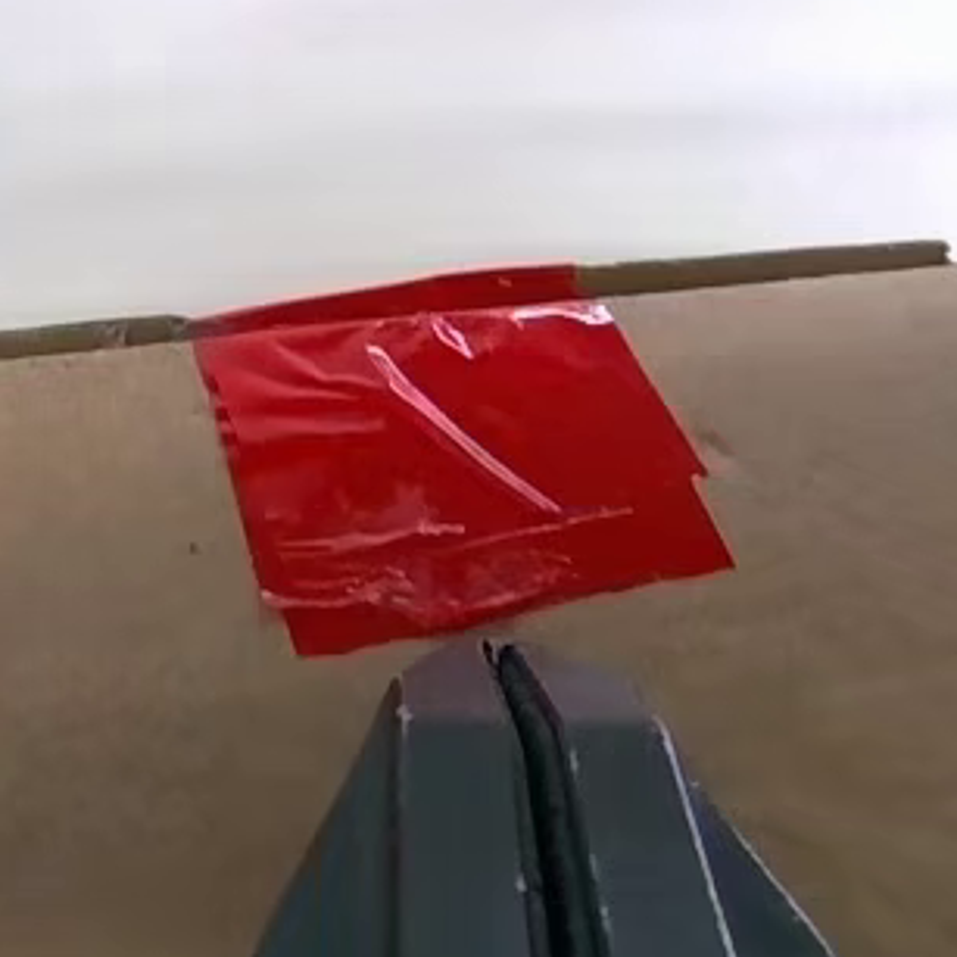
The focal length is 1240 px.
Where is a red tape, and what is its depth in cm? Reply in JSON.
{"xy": [447, 472], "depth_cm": 12.3}
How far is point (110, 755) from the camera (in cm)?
10.1
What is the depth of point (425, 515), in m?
0.119
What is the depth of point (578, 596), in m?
0.115
